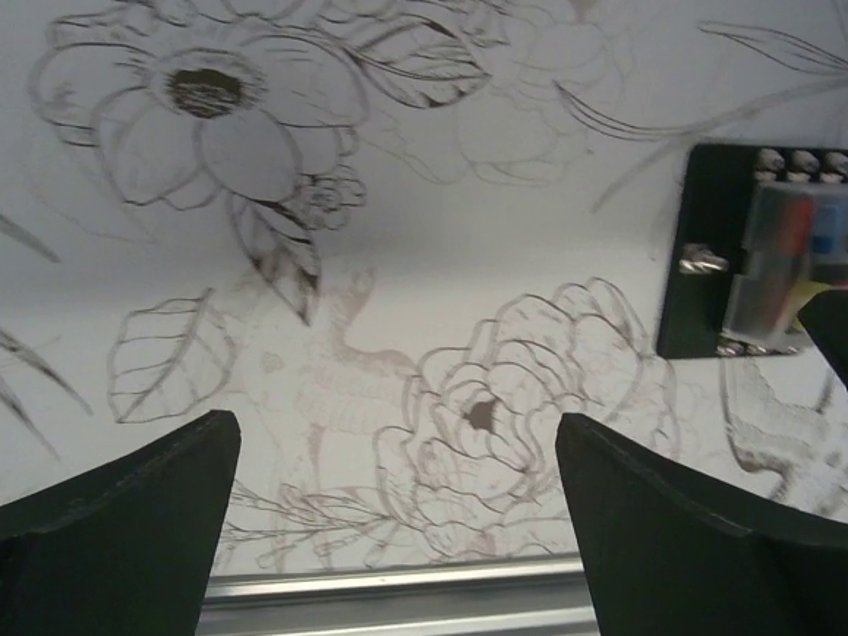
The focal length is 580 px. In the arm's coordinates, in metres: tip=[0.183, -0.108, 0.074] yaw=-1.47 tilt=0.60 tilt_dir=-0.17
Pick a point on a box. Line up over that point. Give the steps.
Box: pixel (753, 251)
Spot straight below the gripper: (351, 345)
Error right in the image ~ 0.153 m
Error up in the image ~ 0.035 m
Image right, in the arm's axes = (cos(yaw), sin(yaw)) = (cos(-1.47), sin(-1.47)) = (0.101, -0.995)
Image up, in the arm's axes = (-sin(yaw), cos(yaw)) = (0.995, 0.101)
Move = error right * image right + error up * image up = 0.153 * (0.101, -0.995) + 0.035 * (0.995, 0.101) = (0.050, -0.149) m
New position = tip + move = (0.183, -0.108) + (0.050, -0.149) = (0.233, -0.257) m
Length of the move = sqrt(0.050**2 + (-0.149)**2) = 0.157 m
Lined up already (within 0.02 m)? 0.157 >= 0.02, so no
